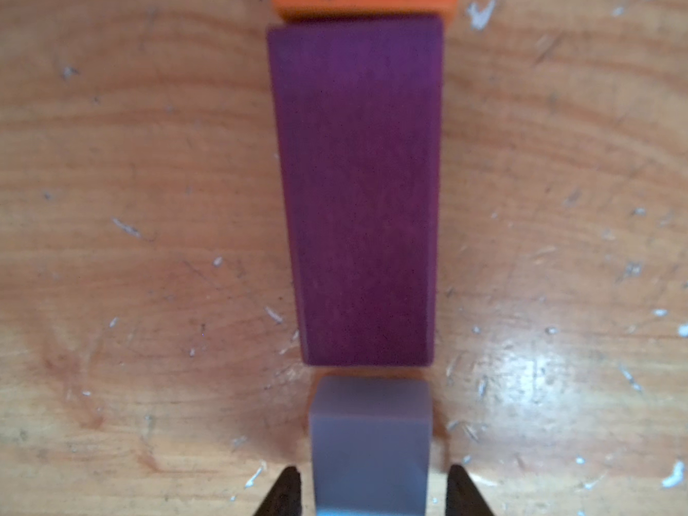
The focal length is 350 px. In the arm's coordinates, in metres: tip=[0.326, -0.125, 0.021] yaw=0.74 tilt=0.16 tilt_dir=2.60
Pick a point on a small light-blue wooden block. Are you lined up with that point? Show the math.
Small light-blue wooden block: pixel (369, 444)
Where the gripper would land: (372, 483)
Gap right in the picture ≈ 0.000 m
Gap up in the picture ≈ 0.021 m
Picture right, in the arm's axes = (cos(yaw), sin(yaw)) = (cos(0.74), sin(0.74)) = (0.738, 0.674)
Picture up, in the arm's axes = (-sin(yaw), cos(yaw)) = (-0.674, 0.738)
Move = gap right * picture right + gap up * picture up = 0.000 * (0.738, 0.674) + 0.021 * (-0.674, 0.738) = (-0.014, 0.015) m
New position = tip + move = (0.326, -0.125) + (-0.014, 0.015) = (0.312, -0.110) m
Distance to move = sqrt((-0.014)^2 + 0.015^2) = 0.021 m
Lined up (within 0.02 m)? 0.021 >= 0.02, so no
